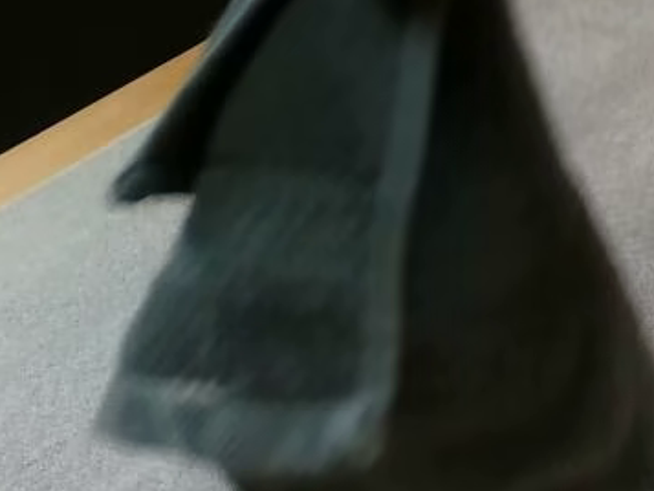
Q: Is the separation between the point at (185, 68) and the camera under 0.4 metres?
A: No
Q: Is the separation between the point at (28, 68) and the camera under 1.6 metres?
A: Yes
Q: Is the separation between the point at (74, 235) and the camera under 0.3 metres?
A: No
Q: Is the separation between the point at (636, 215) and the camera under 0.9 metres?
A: Yes
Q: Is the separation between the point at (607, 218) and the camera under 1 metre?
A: Yes
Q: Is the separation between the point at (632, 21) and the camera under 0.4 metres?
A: No
